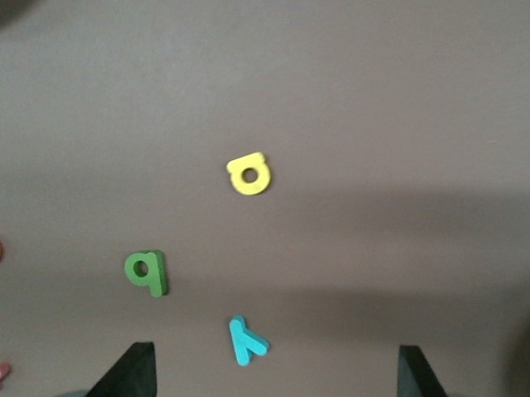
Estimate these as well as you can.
quick check: the green b-like letter left or right of the tool tip
Tell me briefly.
Answer:
For the green b-like letter, it's left.
If we only count the gripper's forward direction, how far is the green b-like letter from the fingertips? Roughly is fine. Tell me briefly.
Answer:
I'd say 127 mm.
